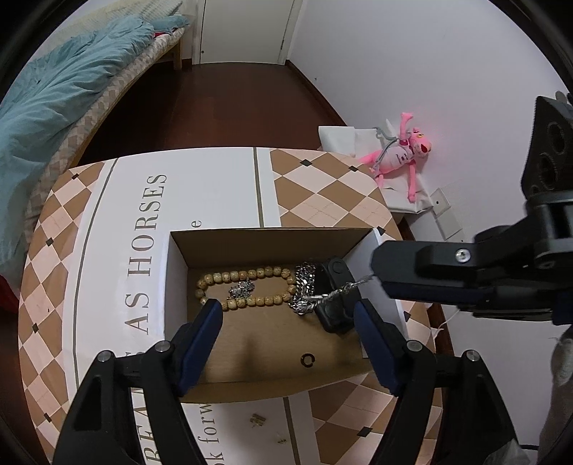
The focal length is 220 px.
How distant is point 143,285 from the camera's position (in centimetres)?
18.7

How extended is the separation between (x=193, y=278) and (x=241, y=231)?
0.265 feet

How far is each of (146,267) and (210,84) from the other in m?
1.68

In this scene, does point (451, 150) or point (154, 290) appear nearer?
point (154, 290)

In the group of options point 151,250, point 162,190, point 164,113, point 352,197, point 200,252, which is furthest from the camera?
point 164,113

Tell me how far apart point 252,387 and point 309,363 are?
0.07m

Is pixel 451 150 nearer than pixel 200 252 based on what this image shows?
No

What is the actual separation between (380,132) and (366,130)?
0.207 feet

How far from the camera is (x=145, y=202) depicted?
23.4 centimetres

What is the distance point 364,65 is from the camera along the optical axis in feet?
2.83

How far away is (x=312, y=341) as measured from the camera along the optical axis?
0.641 ft

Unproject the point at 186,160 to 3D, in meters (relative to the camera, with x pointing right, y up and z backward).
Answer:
(-0.143, 0.105, -0.283)

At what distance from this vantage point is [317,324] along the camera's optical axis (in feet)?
0.67

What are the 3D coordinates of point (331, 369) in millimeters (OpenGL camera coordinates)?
(44, -131, -180)

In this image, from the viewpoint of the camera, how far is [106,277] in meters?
0.18

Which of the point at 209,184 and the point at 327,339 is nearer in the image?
the point at 327,339

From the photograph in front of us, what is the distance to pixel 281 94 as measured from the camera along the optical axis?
1.40 m

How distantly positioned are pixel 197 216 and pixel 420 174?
816 mm

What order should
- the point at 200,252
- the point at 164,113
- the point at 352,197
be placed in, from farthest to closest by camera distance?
the point at 164,113 → the point at 352,197 → the point at 200,252

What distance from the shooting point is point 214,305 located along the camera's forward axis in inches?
3.92

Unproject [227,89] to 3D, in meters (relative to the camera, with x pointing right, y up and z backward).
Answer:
(-0.422, 1.042, -1.315)

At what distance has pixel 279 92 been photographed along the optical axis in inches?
55.77

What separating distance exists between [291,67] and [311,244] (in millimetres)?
2250
